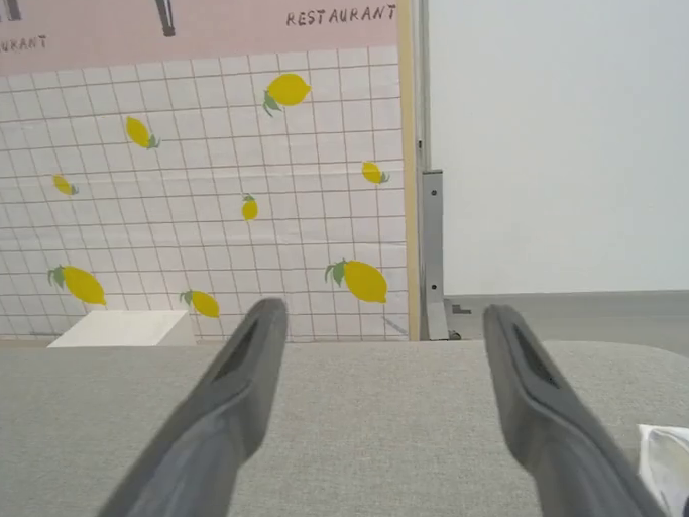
### The spot at pixel x=49, y=131 — depth? (Unit: millimetres) Number only.
885

### Which has the larger distance to the camera, the spot at pixel x=95, y=477 or the spot at pixel x=224, y=209?
spot at pixel x=224, y=209

### In terms of distance to the camera, which is greater: the spot at pixel x=93, y=75 or the spot at pixel x=545, y=266?
spot at pixel x=545, y=266

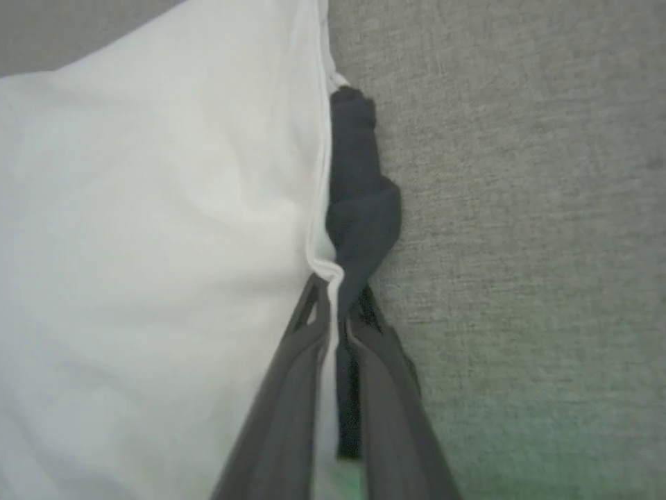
### The spot at pixel x=494, y=164 — depth? (Unit: millimetres) Number only.
97

### Which has the larger distance to the camera, the spot at pixel x=72, y=317 or the spot at pixel x=354, y=183?
spot at pixel x=72, y=317

### In terms of distance to the camera, which is greater: the spot at pixel x=5, y=31 or the spot at pixel x=579, y=64?
spot at pixel x=5, y=31

